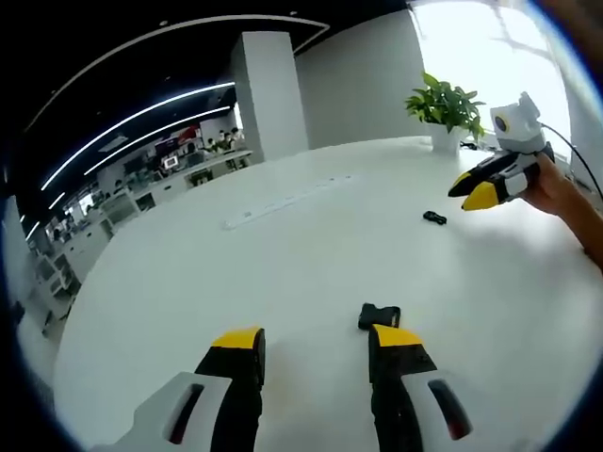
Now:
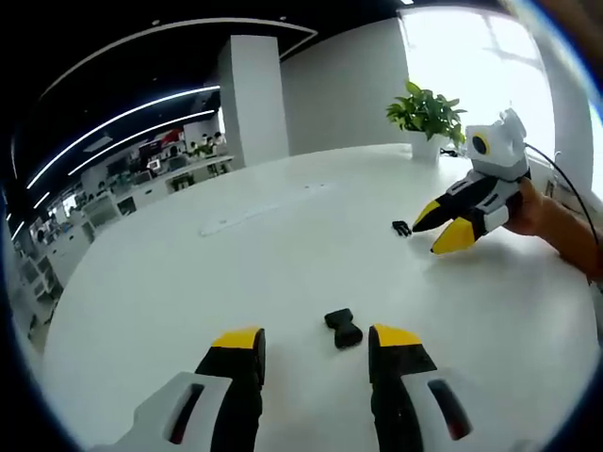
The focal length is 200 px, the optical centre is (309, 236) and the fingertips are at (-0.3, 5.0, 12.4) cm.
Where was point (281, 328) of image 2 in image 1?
[296, 325]
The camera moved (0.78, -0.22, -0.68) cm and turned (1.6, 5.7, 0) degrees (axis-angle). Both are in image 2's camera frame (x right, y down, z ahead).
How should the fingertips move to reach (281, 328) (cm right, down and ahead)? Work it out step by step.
In image 1: (296, 325)
Lens distortion: small
Corrected for the turn = (296, 325) rotated by (-1.6, -5.7, 0) degrees = (276, 333)
Shift in x = 276 - 281 = -5 px, too small to triangulate
Estimated depth ≈ 14.1 cm
Right of the camera ≈ -2.2 cm
Down from the camera ≈ 7.0 cm
From the fingertips = (right, down, depth) - fingertips = (-2.2, 7.0, 14.1) - (-0.3, 5.0, 12.4) = (-1.9, 2.0, 1.7) cm
Between the fingers? no
